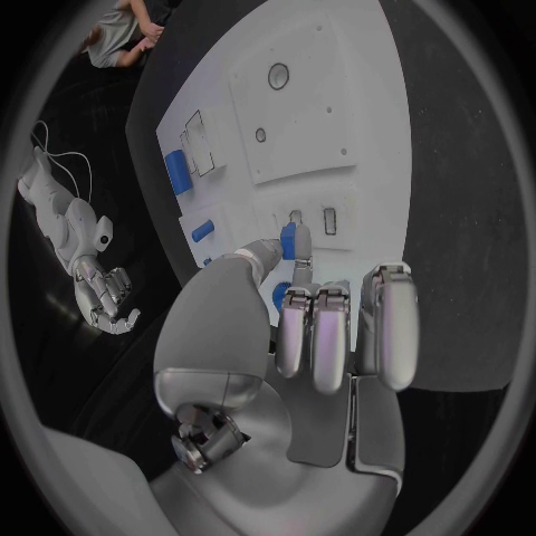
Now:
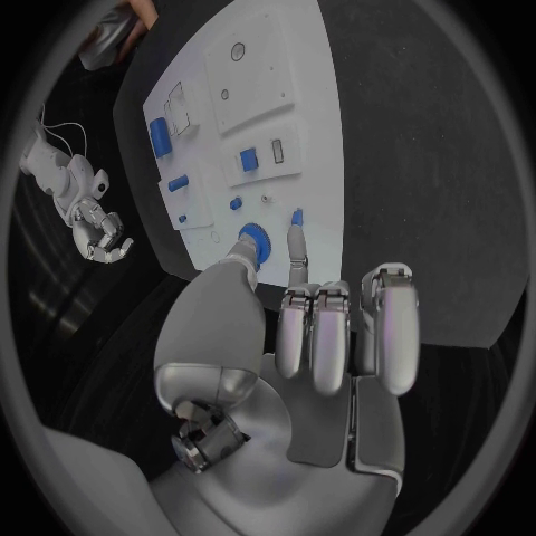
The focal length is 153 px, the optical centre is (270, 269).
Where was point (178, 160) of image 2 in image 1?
[200, 199]
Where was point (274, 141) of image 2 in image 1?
[326, 209]
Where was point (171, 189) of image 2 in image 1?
[195, 239]
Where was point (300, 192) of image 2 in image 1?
[351, 267]
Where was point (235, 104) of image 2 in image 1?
[274, 150]
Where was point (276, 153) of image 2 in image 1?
[327, 223]
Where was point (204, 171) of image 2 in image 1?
[233, 220]
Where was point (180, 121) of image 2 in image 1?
[201, 161]
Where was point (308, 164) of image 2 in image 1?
[364, 240]
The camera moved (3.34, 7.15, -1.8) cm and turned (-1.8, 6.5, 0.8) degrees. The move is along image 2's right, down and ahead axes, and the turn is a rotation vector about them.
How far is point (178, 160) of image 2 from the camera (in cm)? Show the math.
Match in image 1: (200, 199)
Lens distortion: too large to triangulate
Depth ≈ 24.2 cm
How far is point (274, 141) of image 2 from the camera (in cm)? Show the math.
Match in image 1: (326, 209)
Lens distortion: too large to triangulate
Depth ≈ 15.8 cm
